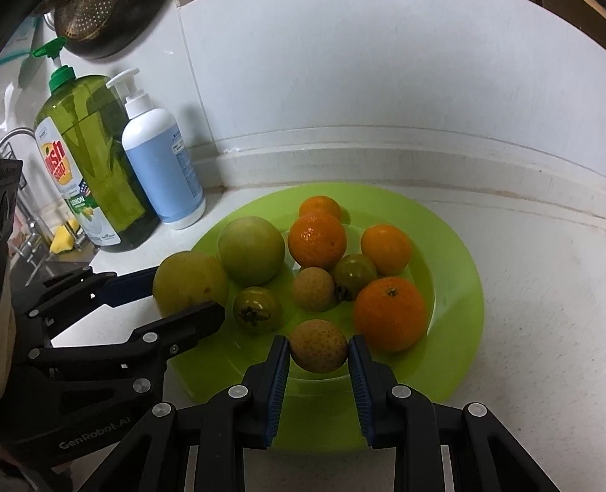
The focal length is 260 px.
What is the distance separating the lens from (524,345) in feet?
0.39

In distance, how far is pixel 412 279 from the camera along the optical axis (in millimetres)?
164

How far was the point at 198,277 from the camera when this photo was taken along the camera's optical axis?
0.14 metres

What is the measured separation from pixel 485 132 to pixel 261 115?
24.3 cm

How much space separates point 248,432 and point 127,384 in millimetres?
48

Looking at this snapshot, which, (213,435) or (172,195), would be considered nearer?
(213,435)

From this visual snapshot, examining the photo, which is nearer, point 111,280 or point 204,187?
point 111,280

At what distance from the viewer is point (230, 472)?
0.04 metres

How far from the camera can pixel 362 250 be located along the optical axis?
0.573ft

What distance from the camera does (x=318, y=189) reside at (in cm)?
24.2

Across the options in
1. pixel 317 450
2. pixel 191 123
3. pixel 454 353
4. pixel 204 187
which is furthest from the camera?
pixel 204 187

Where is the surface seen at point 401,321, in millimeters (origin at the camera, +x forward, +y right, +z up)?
(118, 49, -37)

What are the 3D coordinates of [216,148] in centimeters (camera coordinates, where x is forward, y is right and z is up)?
(29.5, -10.8, 12.3)

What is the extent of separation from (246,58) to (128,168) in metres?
0.17

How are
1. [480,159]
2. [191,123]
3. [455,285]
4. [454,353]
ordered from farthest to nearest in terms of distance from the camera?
[191,123], [480,159], [455,285], [454,353]

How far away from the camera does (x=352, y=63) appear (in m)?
0.20

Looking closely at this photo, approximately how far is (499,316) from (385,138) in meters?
0.20

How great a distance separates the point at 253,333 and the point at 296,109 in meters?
0.22

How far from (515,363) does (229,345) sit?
188 millimetres

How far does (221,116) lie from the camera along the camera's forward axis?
0.26m

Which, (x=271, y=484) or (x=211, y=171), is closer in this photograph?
(x=271, y=484)

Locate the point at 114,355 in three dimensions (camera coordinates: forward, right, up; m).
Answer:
(0.076, -0.076, -0.041)

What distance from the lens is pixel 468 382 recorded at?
0.11 meters
